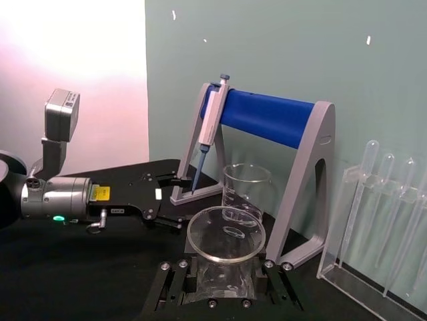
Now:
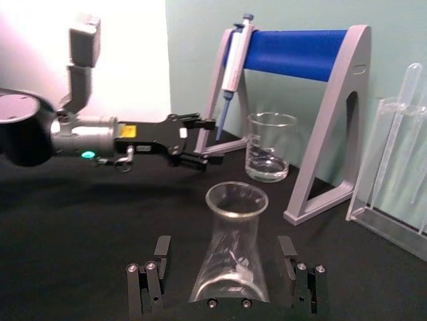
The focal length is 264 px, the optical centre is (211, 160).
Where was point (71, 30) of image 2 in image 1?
[46, 111]
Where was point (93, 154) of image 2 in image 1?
[64, 217]
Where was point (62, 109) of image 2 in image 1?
[33, 176]
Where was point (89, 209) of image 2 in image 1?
[56, 269]
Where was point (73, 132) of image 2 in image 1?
[44, 197]
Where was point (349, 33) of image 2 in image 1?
[315, 108]
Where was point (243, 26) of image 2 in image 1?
[219, 85]
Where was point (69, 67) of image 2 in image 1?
[43, 141]
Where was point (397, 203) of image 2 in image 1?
[363, 261]
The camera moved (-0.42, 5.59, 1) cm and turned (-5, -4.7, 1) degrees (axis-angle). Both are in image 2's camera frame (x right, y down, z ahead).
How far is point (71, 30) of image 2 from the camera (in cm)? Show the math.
Match in image 1: (46, 111)
Lens distortion: small
Without the rotation = (46, 111) rotated by (5, 4.7, -1) degrees = (71, 92)
Disparity in y = 92 − 30 = 62 px
Pixels from centre = 92 − 160 = -68 px
Depth = (focal length × move down − pixels from centre × move ahead) / disparity = (264 × 5.59 − (-68) × 1) / 62 = (1475.76 − (-68)) / 62 = 1543.76 / 62 = 24.9 cm
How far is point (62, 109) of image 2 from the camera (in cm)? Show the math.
Match in image 1: (33, 176)
Lens distortion: small
Without the rotation = (33, 176) rotated by (5, 4.7, -1) degrees = (63, 155)
Disparity in y = 155 − 109 = 46 px
Pixels from centre = 155 − 160 = -5 px
Depth = (focal length × move down − pixels from centre × move ahead) / disparity = (264 × 5.59 − (-5) × 1) / 46 = (1475.76 − (-5)) / 46 = 1480.76 / 46 = 32.2 cm
